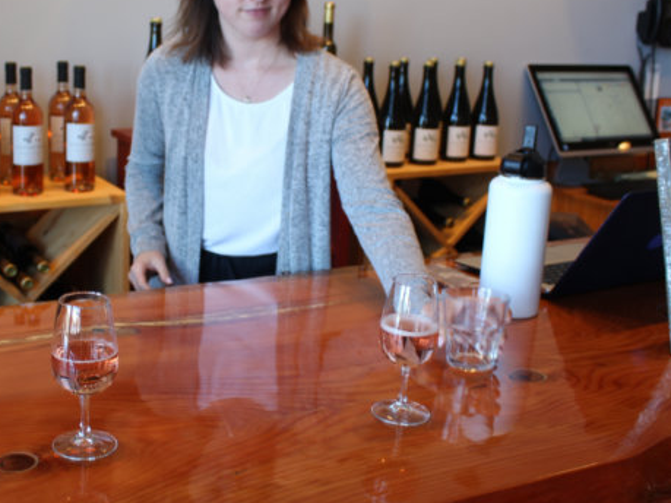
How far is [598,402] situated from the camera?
1139 mm

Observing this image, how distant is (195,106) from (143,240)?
303mm

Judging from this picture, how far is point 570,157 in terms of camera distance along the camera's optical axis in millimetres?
3567

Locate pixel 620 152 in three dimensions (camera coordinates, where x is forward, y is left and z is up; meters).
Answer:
(3.60, -1.13, 0.40)

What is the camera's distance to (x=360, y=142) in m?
1.72

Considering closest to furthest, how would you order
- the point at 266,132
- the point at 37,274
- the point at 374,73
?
the point at 266,132 → the point at 37,274 → the point at 374,73

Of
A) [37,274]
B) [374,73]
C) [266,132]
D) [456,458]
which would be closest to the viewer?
[456,458]

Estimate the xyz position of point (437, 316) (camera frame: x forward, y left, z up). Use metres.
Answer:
(1.05, -0.12, -0.08)

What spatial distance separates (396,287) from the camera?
105 cm

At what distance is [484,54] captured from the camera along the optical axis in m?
3.50

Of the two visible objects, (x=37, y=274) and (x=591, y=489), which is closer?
(x=591, y=489)

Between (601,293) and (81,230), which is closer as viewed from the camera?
(601,293)

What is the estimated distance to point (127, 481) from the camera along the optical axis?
846 millimetres

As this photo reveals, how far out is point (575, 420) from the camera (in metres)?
1.08

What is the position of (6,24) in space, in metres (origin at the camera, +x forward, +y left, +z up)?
(2.50, 0.98, 0.68)

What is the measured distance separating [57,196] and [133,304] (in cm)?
110

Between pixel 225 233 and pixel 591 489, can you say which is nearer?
pixel 591 489

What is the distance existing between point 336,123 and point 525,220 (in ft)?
1.73

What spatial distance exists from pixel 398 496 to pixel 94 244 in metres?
1.96

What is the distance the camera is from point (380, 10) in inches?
125

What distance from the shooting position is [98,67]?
2.68 meters

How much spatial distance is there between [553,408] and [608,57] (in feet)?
10.2

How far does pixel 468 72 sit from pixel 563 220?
1089mm
